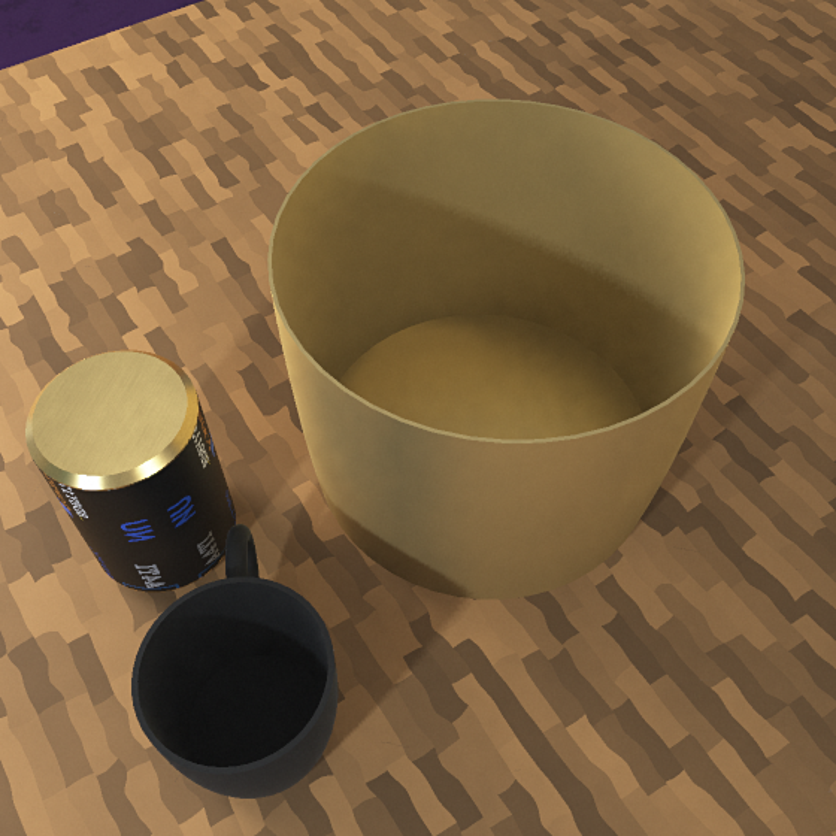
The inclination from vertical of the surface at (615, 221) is 1 deg.
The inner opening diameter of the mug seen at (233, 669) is 76 mm.
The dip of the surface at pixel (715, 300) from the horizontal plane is 89 deg.
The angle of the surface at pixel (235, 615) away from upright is 4 deg.
